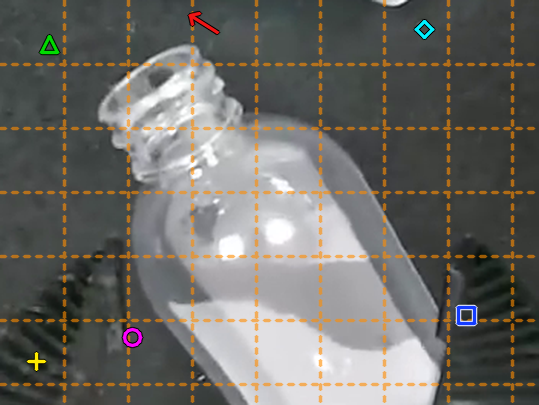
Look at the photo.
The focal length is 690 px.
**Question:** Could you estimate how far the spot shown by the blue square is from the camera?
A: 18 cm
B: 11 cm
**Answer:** B

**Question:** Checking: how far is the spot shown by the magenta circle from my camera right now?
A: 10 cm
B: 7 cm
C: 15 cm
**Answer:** C

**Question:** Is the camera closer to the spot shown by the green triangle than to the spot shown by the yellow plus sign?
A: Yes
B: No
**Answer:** B

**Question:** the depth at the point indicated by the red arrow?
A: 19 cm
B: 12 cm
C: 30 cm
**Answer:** B

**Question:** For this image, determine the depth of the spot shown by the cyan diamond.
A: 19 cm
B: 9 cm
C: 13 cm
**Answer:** C

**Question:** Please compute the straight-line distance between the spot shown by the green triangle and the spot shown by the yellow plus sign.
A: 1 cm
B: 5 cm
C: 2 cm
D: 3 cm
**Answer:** B

